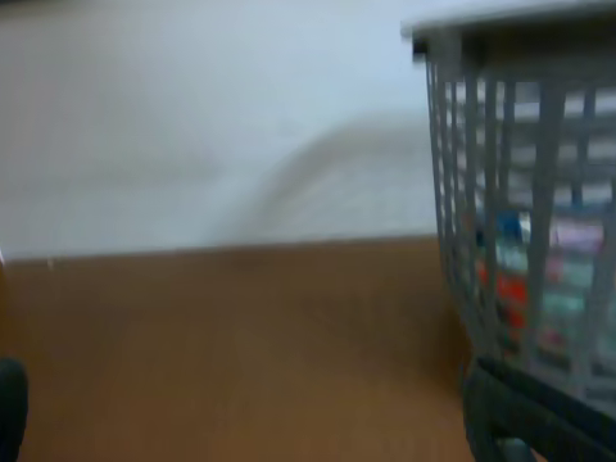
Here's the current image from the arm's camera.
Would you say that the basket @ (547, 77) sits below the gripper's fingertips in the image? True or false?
False

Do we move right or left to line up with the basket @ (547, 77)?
Right

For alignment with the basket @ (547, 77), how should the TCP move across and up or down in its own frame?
Right by 13.4 cm / up by 5.2 cm

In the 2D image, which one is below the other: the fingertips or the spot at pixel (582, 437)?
The spot at pixel (582, 437)

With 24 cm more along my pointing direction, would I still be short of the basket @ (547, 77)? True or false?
False

